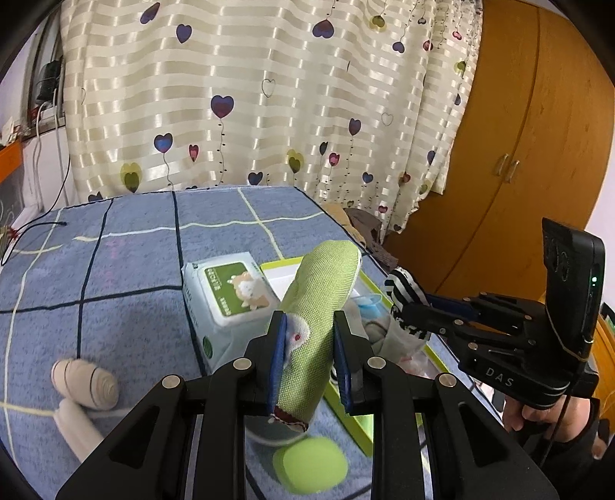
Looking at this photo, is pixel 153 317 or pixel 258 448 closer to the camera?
pixel 258 448

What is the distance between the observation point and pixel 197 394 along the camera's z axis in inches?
2.53

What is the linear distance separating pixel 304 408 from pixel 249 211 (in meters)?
0.456

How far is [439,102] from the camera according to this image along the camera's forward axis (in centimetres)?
65.7

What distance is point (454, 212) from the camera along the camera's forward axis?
86.0 cm

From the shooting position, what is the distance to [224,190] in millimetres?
539

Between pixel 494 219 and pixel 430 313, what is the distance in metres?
0.875

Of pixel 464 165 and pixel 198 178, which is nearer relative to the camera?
pixel 198 178

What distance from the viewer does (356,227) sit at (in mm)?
920

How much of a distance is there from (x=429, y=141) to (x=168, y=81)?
2.927ft

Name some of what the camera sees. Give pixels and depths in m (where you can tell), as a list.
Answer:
- blue checked tablecloth (127, 269): 0.283 m
- green round lid (311, 469)

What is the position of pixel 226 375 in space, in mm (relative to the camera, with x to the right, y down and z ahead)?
(-27, 40, 71)

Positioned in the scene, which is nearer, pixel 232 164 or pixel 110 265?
pixel 110 265

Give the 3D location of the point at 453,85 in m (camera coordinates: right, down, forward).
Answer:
(0.576, -0.672, 0.599)

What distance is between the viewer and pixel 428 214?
0.962 m

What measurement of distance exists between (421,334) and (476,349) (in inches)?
2.84

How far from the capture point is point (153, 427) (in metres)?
0.046

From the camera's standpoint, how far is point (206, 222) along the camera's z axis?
1.402 ft
